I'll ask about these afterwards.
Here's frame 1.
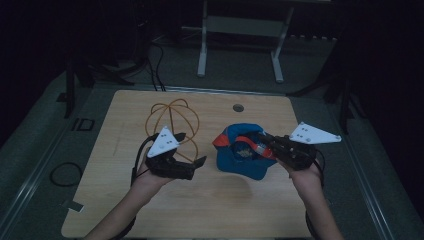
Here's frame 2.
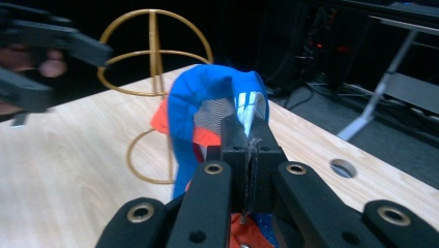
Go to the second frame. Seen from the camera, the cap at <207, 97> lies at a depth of 0.150 meters.
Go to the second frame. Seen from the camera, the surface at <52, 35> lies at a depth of 0.215 meters.
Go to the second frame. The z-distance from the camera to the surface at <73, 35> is 0.227 meters.
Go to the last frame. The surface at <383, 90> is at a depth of 1.444 meters.
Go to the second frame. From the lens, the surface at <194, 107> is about 0.152 meters away.
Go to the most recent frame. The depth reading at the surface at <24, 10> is 0.215 meters.
